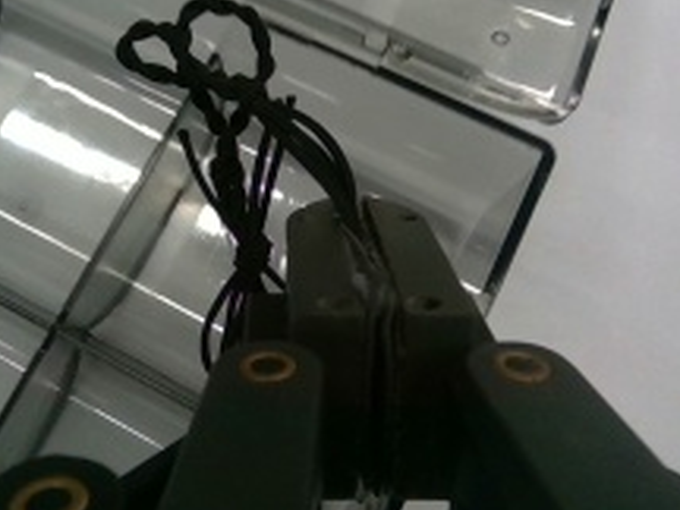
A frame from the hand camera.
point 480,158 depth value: 15.1 centimetres.
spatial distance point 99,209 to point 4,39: 4.8 centimetres.
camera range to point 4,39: 15.1 centimetres.
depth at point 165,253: 14.4 centimetres.
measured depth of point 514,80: 15.5 centimetres.
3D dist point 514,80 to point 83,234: 10.1 centimetres.
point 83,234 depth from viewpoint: 14.4 centimetres.
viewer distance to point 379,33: 15.6 centimetres.
